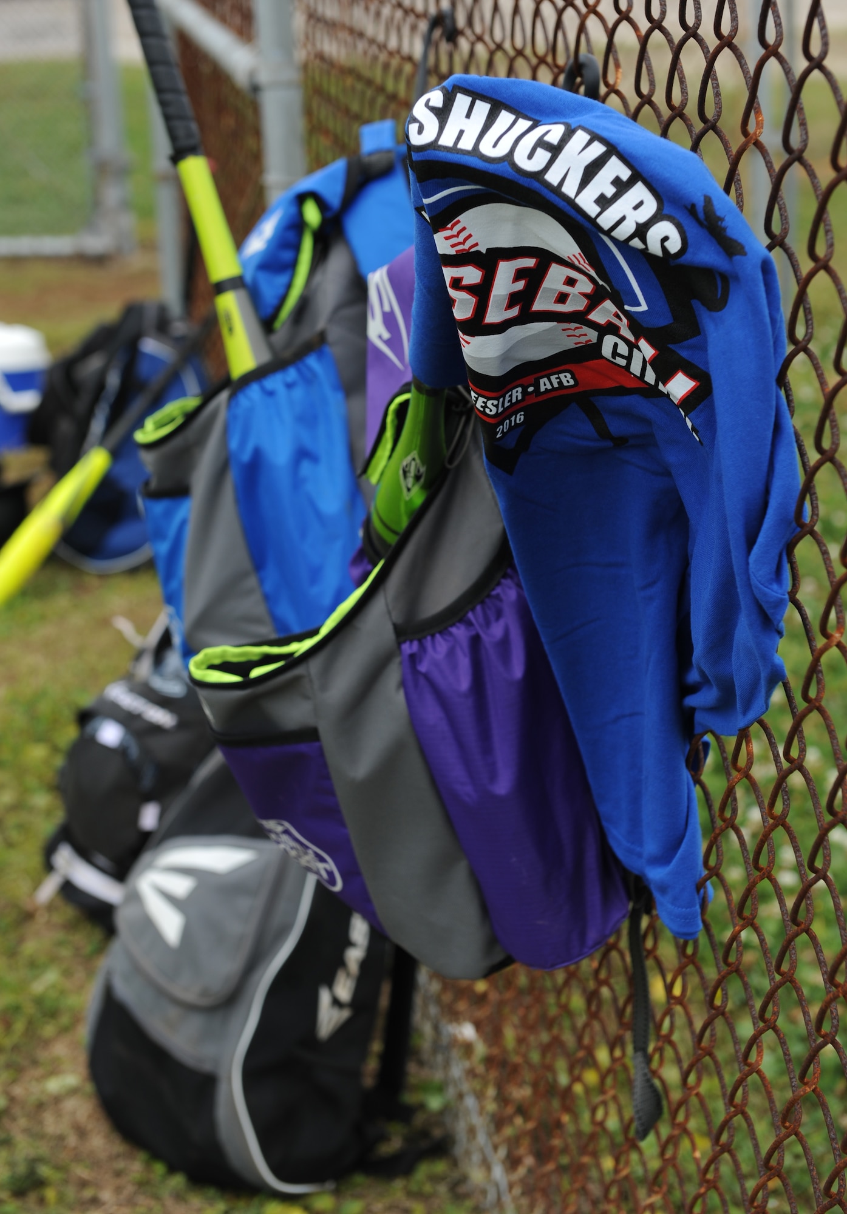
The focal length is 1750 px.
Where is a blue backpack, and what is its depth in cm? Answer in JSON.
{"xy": [282, 420], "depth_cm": 131.3}
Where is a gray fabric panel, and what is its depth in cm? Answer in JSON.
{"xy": [396, 802], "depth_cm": 107.0}
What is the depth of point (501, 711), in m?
1.03
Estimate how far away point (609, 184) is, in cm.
81.2
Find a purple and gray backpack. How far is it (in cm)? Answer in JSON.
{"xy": [426, 728], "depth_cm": 104.5}
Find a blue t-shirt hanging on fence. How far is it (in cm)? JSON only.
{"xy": [613, 428], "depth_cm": 92.8}
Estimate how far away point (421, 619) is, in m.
1.05
